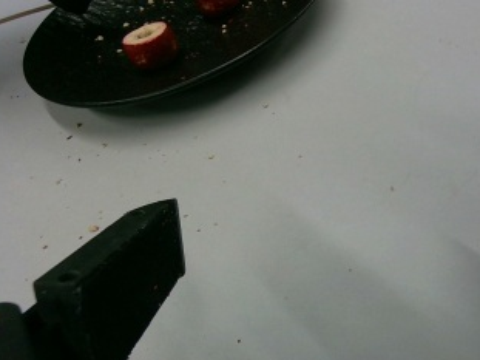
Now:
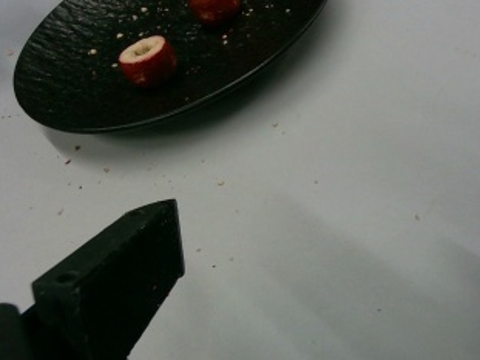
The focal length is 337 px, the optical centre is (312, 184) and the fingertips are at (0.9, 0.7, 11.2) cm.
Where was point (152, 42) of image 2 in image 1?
[154, 27]
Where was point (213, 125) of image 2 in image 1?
[208, 106]
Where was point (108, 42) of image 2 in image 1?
[115, 30]
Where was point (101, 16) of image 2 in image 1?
[109, 6]
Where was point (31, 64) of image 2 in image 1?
[41, 48]
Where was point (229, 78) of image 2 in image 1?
[224, 59]
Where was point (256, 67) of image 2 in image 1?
[251, 48]
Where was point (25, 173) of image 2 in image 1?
[28, 146]
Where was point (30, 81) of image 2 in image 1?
[39, 62]
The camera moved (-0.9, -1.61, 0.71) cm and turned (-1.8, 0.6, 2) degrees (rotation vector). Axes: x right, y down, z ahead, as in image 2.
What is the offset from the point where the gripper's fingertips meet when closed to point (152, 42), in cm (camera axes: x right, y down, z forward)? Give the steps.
Same point in image 1: (154, 27)
Lens distortion: small
Corrected for the turn = (154, 27) rotated by (1.8, -0.6, -2) degrees = (142, 19)
Disparity in y = 19 - 42 = -23 px
Pixels from centre = 19 - 184 = -165 px
Depth = (focal length * move down - pixels from centre * move ahead) / disparity = (337 * (-1.61) - (-165) * 0.71) / (-23) = (-542.57 - (-117.15)) / (-23) = -425.42 / (-23) = 18.5 cm
Right of the camera: about -8.9 cm
Down from the camera: about -7.9 cm
From the fingertips = (right, down, depth) - fingertips = (-8.9, -7.9, 18.5) - (0.9, 0.7, 11.2) = (-9.8, -8.6, 7.3) cm
Would closing now pinch that exact spot? no
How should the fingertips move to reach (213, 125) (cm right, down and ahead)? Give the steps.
Same point in image 1: (208, 106)
Lens distortion: small
Corrected for the turn = (208, 106) rotated by (1.8, -0.6, -2) degrees = (200, 98)
Disparity in y = 98 - 125 = -27 px
Pixels from centre = 98 - 184 = -86 px
Depth = (focal length * move down - pixels from centre * move ahead) / disparity = (337 * (-1.61) - (-86) * 0.71) / (-27) = (-542.57 - (-61.06)) / (-27) = -481.51 / (-27) = 17.8 cm
Right of the camera = (x - centre x) * depth / focal length = (213 - 312) * 17.8 / 337 = -5.2 cm
Down from the camera = (y - centre y) * depth / focal length = (125 - 184) * 17.8 / 337 = -3.1 cm
From the fingertips = (right, down, depth) - fingertips = (-5.2, -3.1, 17.8) - (0.9, 0.7, 11.2) = (-6.1, -3.8, 6.6) cm
Would closing now pinch that exact spot? no
